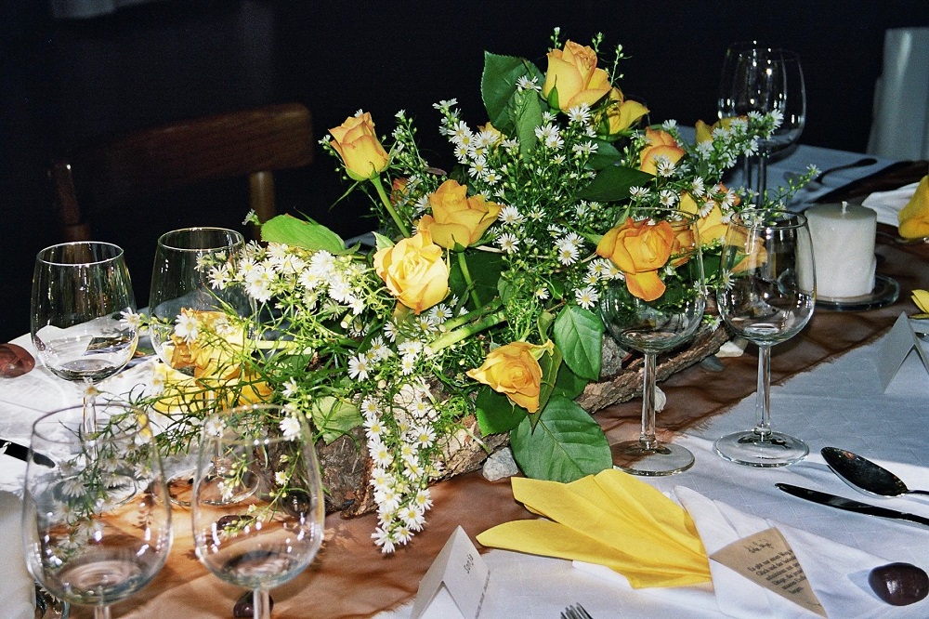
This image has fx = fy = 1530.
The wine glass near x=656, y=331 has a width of 6.3 centimeters.
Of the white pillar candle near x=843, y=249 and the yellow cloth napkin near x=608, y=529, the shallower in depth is the yellow cloth napkin.
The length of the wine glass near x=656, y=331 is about 18.7 centimeters.
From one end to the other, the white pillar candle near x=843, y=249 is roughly 8.6 centimeters.
